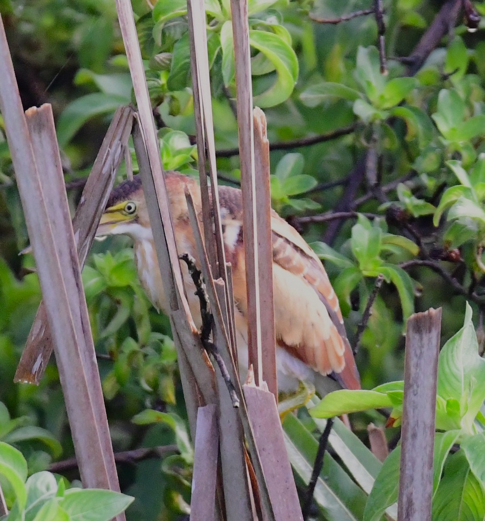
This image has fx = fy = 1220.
What is the length of the bare twig @ column 208, row 324 at its widest or tallest, whichever is longer in meters?
About 0.084 meters
Please give distance of the bamboo-like stalk @ column 266, row 250 from the bare twig @ column 208, row 324. Answer in meters.
About 0.054 meters
The pale dried stem @ column 83, row 236, length end to end in meters?
About 0.166 meters
